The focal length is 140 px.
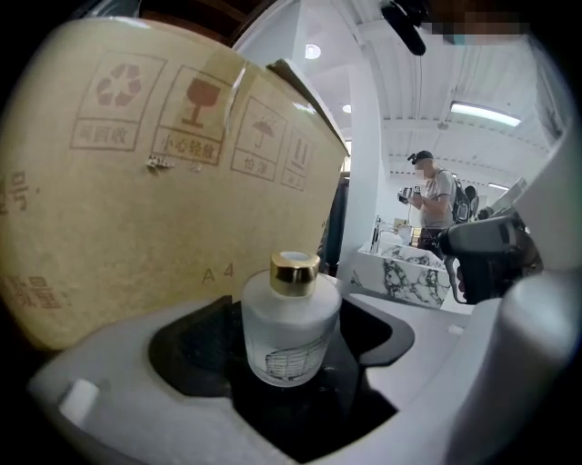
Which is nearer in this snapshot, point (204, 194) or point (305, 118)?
point (204, 194)

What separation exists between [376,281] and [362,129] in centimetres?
126.9

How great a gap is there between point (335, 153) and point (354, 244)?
1.112 meters

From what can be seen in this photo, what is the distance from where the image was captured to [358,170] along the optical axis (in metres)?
1.082

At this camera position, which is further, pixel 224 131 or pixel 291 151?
pixel 291 151

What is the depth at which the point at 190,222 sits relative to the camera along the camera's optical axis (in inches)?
4.01

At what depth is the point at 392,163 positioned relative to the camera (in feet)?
11.898

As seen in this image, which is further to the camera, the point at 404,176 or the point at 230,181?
the point at 404,176

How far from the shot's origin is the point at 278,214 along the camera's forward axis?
0.584 ft

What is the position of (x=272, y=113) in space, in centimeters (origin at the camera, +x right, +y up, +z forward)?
(-1.8, 12.4, 11.7)

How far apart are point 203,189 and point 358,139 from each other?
55.44 inches

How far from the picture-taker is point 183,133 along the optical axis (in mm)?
73

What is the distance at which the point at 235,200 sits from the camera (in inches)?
4.98

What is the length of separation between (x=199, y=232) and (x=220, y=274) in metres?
0.056

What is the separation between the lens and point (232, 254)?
0.472 ft

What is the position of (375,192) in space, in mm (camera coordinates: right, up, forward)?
(716, 327, 1023)

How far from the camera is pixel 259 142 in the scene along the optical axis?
12.2 centimetres
